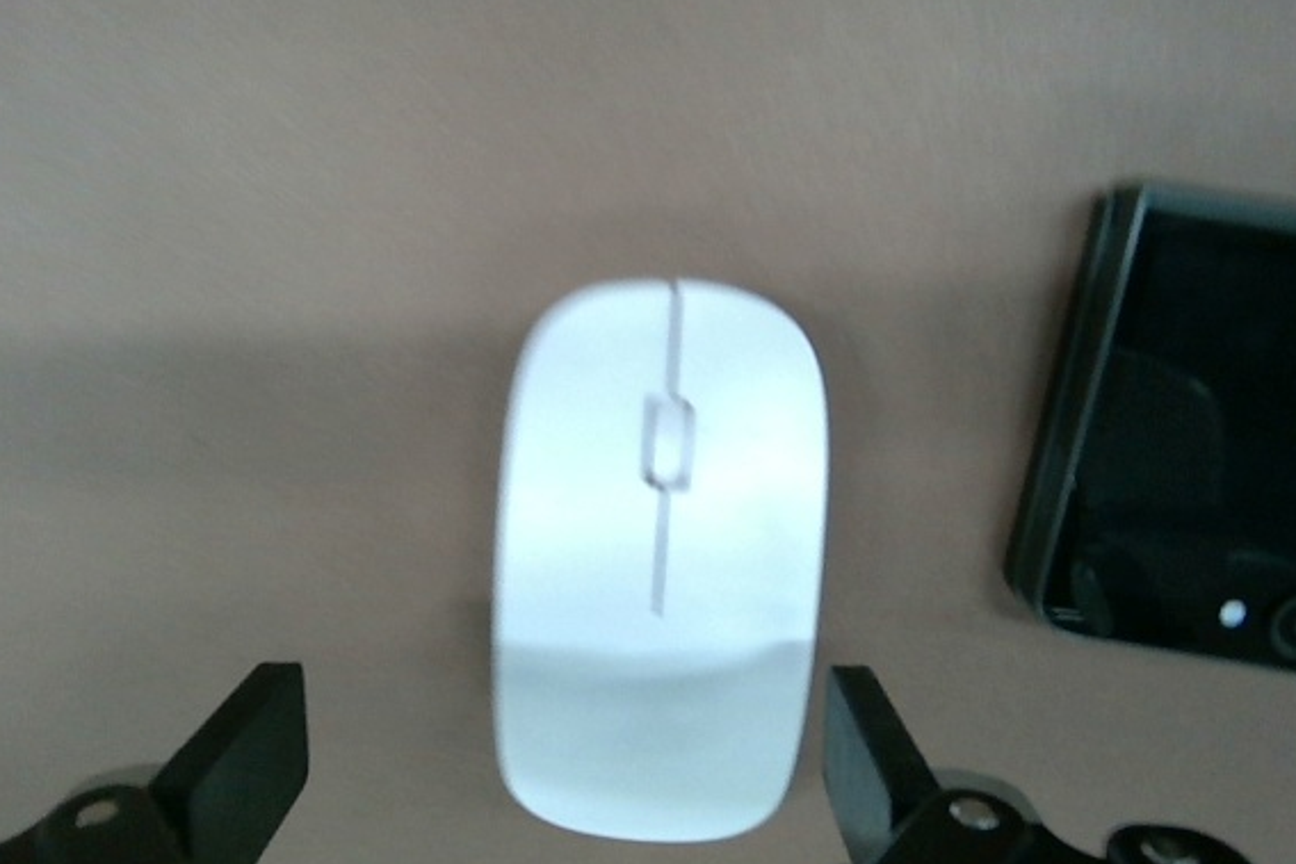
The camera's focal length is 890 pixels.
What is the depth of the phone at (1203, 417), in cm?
16.2
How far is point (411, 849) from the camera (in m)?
0.19
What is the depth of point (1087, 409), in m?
0.16
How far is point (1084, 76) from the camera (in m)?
0.16
